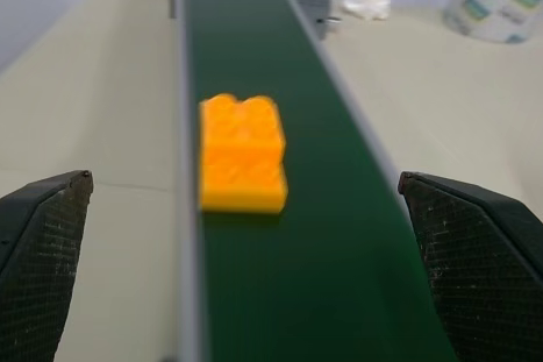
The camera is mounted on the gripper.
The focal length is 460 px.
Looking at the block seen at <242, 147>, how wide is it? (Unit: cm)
2.9 centimetres.
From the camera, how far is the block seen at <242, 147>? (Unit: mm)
163 millimetres.
